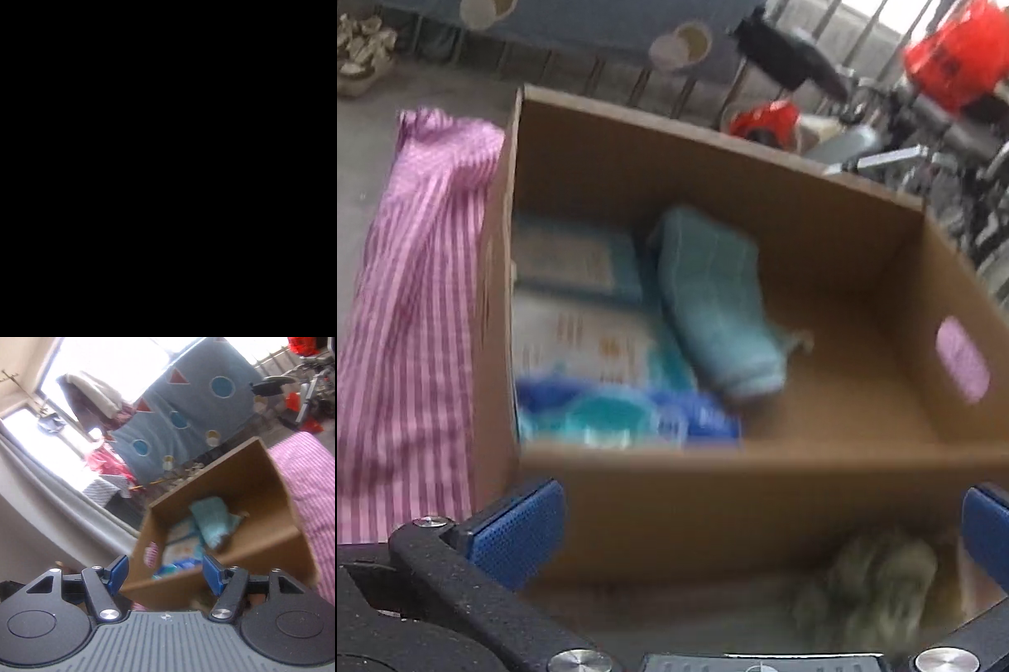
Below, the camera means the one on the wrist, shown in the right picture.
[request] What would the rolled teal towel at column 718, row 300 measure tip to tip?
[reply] 5.8 inches
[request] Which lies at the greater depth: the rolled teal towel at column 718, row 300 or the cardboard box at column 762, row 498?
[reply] The rolled teal towel
